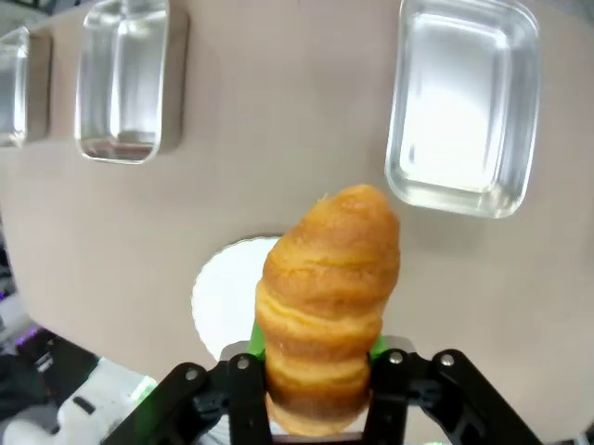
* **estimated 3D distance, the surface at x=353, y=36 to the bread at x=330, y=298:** 28cm
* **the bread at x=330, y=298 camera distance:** 10cm
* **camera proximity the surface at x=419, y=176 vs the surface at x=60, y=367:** the surface at x=419, y=176
